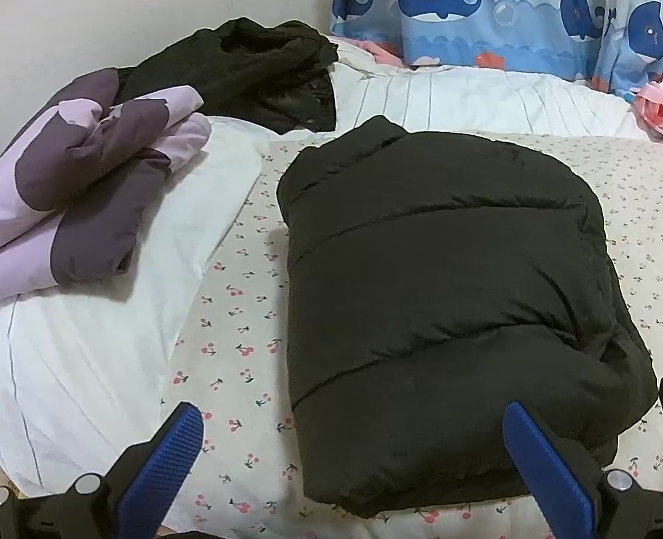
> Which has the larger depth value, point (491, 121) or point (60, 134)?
point (491, 121)
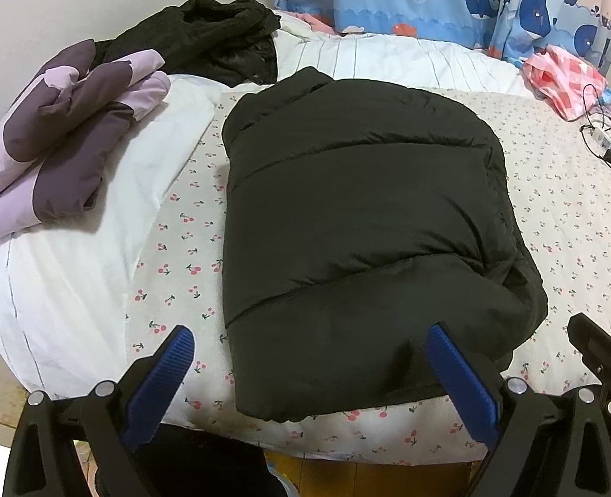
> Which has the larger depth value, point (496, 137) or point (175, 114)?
point (175, 114)
